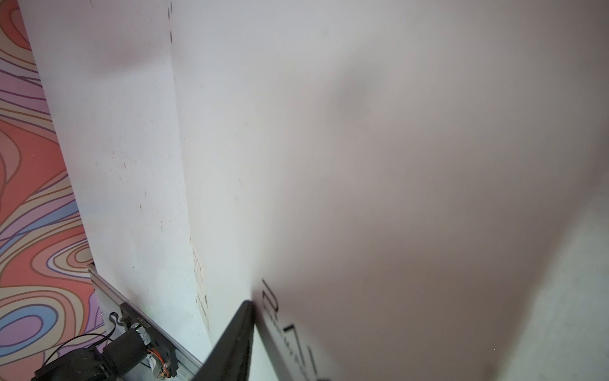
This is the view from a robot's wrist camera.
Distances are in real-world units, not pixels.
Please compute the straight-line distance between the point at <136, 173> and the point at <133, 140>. 45 millimeters
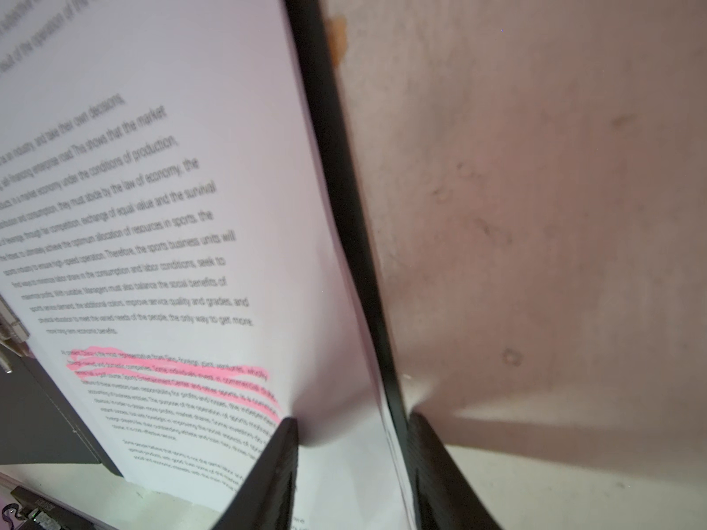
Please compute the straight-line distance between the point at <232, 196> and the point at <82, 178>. 59 millimeters
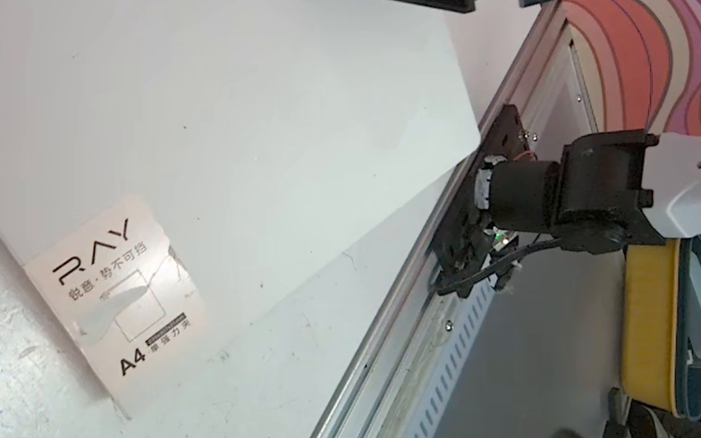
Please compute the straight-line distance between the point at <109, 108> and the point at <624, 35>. 705 millimeters
